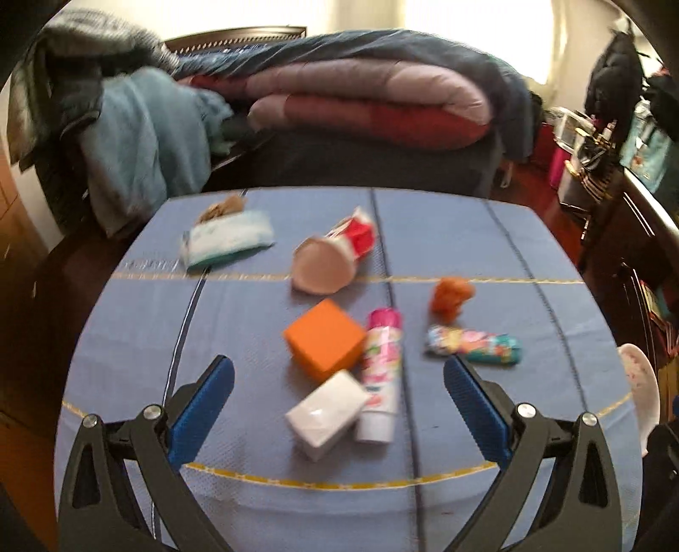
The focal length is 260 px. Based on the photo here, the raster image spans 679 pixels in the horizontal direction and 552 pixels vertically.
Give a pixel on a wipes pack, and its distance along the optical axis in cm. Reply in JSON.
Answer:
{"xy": [227, 240], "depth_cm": 22.8}

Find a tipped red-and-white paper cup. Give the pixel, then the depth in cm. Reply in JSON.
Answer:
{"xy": [330, 260], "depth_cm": 18.5}

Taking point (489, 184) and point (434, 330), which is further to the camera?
point (489, 184)

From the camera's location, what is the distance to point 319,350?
140 millimetres

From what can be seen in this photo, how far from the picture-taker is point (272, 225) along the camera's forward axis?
27.0 cm

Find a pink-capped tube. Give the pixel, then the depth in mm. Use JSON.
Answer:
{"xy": [379, 373], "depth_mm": 144}

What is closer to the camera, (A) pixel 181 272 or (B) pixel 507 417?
(B) pixel 507 417

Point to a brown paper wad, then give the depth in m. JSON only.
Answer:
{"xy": [223, 205], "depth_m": 0.243}

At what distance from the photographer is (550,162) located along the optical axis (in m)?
1.704

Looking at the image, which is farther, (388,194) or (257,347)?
(388,194)

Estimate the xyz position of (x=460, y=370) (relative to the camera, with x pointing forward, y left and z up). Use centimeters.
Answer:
(9.2, -4.8, -3.5)

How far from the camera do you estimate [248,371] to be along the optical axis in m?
0.164

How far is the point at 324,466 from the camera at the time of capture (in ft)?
0.409

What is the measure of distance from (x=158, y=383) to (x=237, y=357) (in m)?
0.071

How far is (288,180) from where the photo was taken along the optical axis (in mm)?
618

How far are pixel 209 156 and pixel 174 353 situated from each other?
0.503 m

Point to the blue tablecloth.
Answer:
[262, 502]

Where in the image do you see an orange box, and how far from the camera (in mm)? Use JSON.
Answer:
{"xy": [324, 338], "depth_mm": 145}

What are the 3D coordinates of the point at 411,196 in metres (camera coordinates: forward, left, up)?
(0.315, -0.091, 0.109)

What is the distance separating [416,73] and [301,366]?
17.89 inches

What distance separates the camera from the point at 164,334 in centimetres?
17.8

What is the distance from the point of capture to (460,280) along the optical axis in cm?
17.1

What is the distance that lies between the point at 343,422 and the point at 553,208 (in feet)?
6.831
